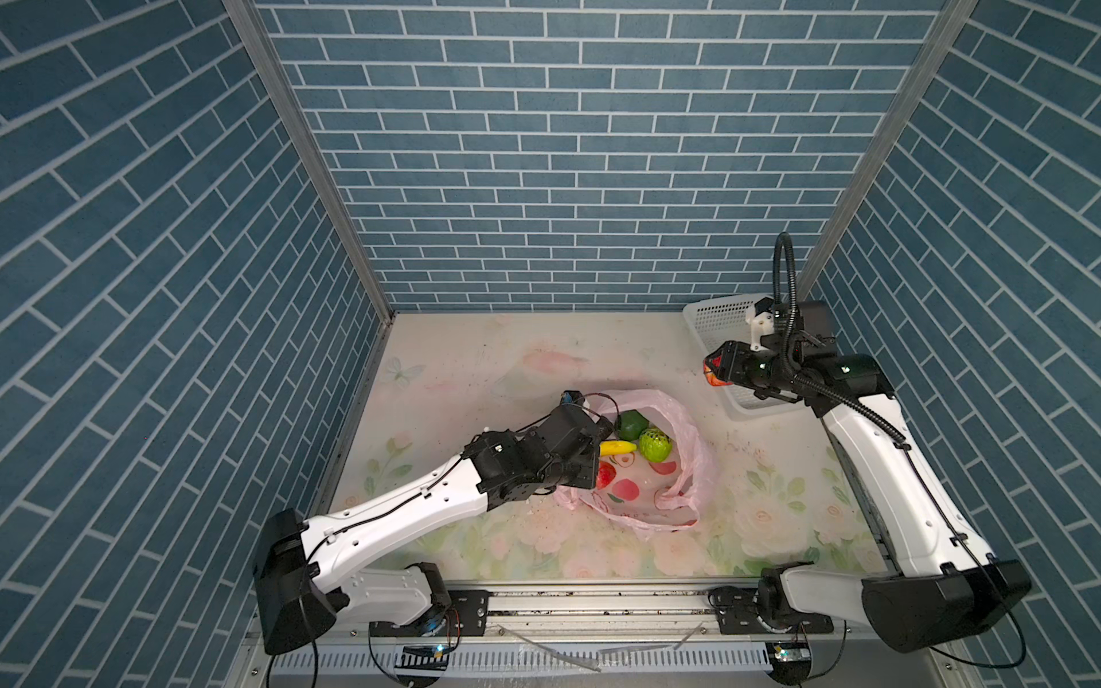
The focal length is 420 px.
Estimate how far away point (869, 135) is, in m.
0.90
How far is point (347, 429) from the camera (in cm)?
105.3
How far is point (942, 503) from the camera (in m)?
0.42
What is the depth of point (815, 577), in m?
0.58
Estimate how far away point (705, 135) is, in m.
0.89
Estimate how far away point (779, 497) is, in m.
0.90
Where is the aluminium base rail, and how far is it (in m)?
(605, 612), 0.769 m
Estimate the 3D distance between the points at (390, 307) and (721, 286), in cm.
97.1
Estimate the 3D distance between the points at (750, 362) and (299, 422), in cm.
87.8
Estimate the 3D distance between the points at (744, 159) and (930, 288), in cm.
44.4
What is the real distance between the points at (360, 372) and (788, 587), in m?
1.08
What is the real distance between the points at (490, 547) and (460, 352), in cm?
52.2
